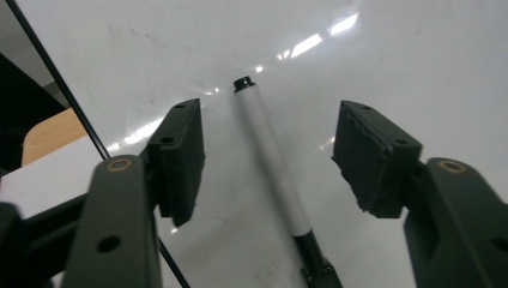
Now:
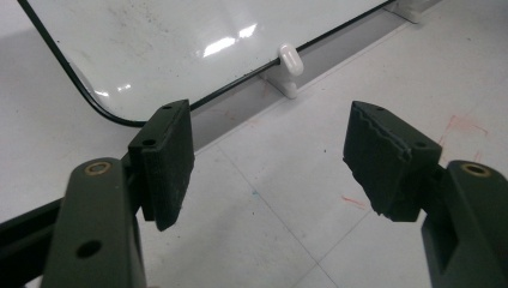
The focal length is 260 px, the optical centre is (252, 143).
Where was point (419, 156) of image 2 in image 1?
on the gripper
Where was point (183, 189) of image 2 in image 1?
on the gripper
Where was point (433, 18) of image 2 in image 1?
out of view
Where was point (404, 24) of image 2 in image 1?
out of view
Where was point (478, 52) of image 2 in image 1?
out of view
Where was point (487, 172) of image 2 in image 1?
on the gripper
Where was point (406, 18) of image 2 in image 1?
out of view
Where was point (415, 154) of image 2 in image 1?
on the gripper
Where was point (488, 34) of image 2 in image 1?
out of view
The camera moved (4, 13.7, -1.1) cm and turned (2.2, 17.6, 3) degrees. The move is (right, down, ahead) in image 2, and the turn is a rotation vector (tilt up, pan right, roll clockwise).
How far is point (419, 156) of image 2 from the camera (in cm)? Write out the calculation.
Match in image 1: it moves with the camera, so can't triangulate
Depth ≈ 7.4 cm
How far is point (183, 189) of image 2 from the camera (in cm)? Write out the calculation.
Match in image 1: it moves with the camera, so can't triangulate
Depth ≈ 9.3 cm
